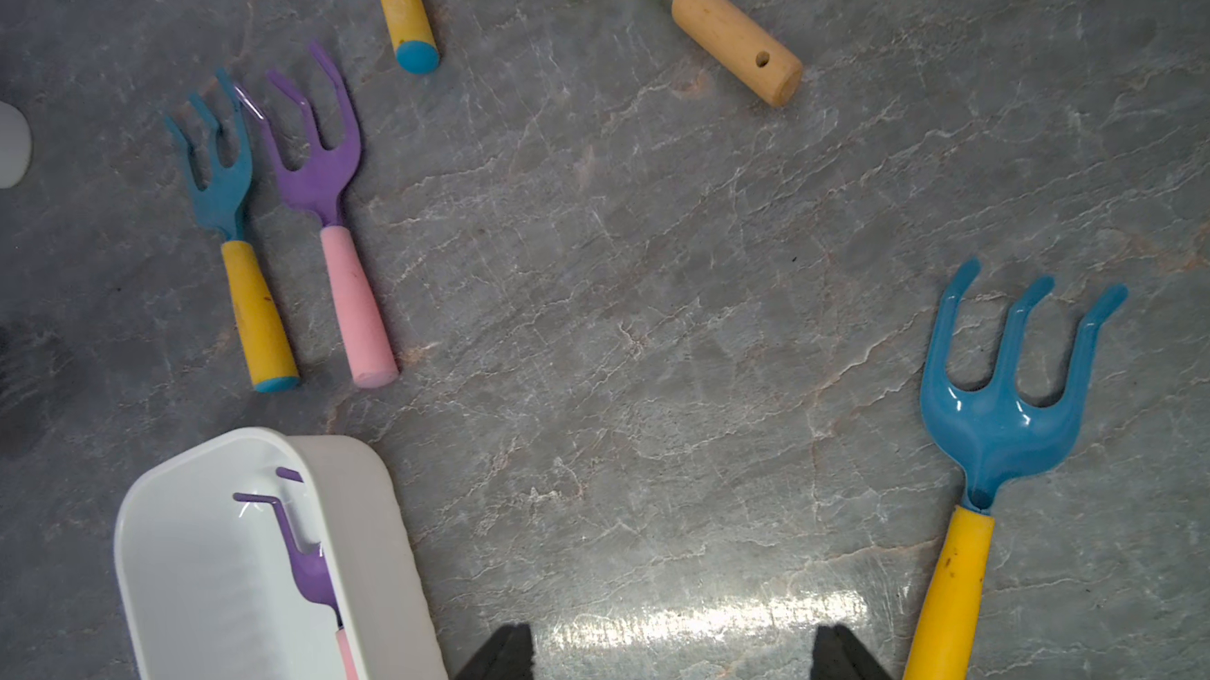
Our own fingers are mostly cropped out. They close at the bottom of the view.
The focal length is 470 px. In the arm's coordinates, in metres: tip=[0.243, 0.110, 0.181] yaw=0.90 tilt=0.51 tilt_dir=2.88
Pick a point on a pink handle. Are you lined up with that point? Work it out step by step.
Pink handle: at (370, 358)
Going straight down, the gripper lands at: (736, 488)
Error right in the picture: about -0.231 m
Error up in the picture: about 0.069 m
Picture right, in the arm's axes = (cos(yaw), sin(yaw)) = (cos(0.90), sin(0.90)) = (0.622, 0.783)
Picture up, in the arm's axes = (-sin(yaw), cos(yaw)) = (-0.783, 0.622)
Move = error right * picture right + error up * picture up = -0.231 * (0.622, 0.783) + 0.069 * (-0.783, 0.622) = (-0.198, -0.138) m
Goal = tip + move = (0.243, 0.110) + (-0.198, -0.138) = (0.045, -0.028) m
Length of the move = sqrt((-0.198)^2 + (-0.138)^2) = 0.241 m
Lined up (within 0.02 m)? 0.241 >= 0.02, so no
